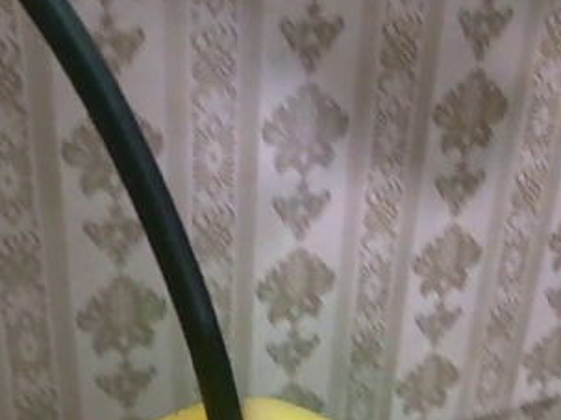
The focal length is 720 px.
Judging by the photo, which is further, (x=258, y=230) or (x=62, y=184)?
(x=258, y=230)

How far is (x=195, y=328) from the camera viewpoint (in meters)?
0.07

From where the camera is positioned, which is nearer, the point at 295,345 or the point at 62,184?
the point at 62,184

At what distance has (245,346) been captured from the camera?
0.60 metres

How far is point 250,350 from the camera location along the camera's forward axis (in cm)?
60.3

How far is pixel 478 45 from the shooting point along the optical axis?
552mm

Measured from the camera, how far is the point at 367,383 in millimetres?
669

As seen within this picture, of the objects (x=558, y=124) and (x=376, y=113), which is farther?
(x=558, y=124)

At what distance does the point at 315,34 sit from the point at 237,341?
0.835 ft

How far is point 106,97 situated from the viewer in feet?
0.23

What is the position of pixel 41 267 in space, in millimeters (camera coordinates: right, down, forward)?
(-168, 40, 500)

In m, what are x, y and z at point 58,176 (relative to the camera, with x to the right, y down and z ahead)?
(-0.149, -0.022, 0.475)

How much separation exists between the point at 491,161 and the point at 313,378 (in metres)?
0.24

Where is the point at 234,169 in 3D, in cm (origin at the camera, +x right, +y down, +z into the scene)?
(-3.4, -3.0, 52.2)

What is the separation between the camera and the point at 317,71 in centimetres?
51.2

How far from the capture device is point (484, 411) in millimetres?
746

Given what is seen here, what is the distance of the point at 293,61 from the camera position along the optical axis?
0.50 meters

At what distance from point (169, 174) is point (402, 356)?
0.969 ft

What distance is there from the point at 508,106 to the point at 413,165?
0.09 metres

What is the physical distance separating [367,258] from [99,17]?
295 mm

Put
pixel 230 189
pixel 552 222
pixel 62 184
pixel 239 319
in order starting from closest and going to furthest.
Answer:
pixel 62 184
pixel 230 189
pixel 239 319
pixel 552 222

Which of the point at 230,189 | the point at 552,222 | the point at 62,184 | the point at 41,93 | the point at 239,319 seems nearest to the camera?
the point at 41,93

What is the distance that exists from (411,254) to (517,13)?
210mm
